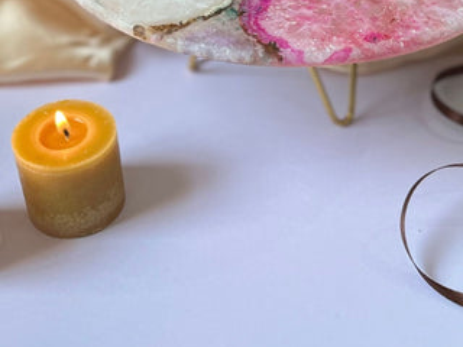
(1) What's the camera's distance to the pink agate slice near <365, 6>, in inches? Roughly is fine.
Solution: 26 in
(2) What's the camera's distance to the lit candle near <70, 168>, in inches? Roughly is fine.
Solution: 26 in
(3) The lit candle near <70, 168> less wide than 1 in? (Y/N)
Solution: N
